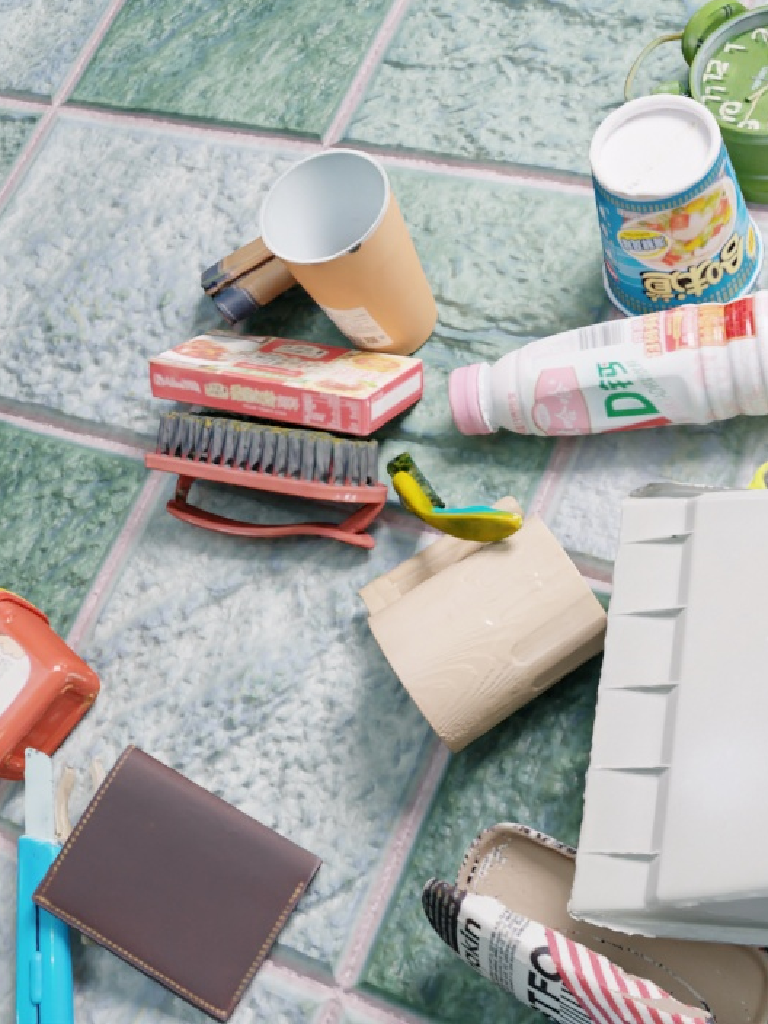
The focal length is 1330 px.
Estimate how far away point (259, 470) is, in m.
0.758
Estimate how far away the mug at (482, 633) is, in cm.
70.6
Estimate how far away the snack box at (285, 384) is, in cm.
81.0
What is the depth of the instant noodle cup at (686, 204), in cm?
75.5
